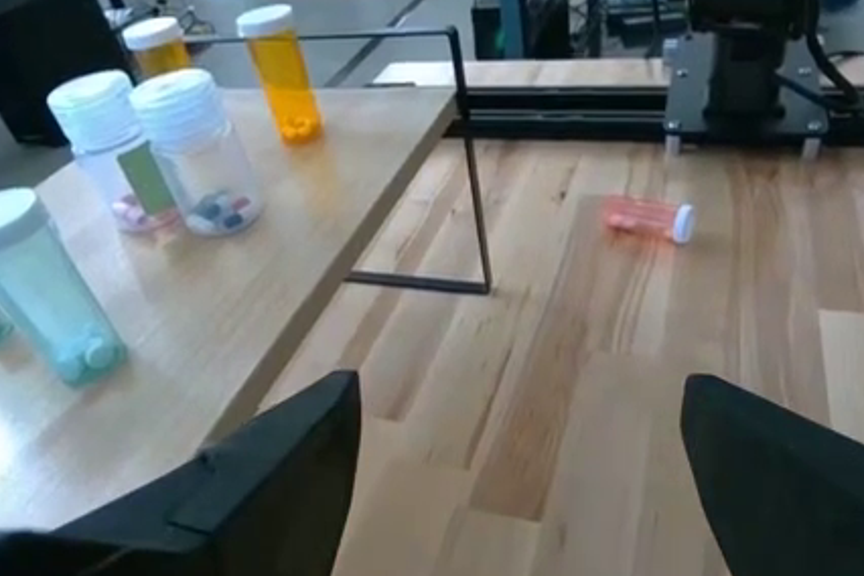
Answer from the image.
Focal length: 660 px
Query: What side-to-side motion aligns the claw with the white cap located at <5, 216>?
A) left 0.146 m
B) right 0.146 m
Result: A
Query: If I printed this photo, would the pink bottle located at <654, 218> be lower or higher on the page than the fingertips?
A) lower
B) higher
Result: B
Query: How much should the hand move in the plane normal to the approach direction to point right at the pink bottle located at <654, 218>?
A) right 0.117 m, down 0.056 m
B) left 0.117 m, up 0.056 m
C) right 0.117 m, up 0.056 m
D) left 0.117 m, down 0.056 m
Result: A
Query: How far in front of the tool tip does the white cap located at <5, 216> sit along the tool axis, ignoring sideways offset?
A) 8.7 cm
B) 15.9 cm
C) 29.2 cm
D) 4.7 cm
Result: A
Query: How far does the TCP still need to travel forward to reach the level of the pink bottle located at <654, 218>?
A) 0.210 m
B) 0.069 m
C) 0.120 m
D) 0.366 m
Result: D
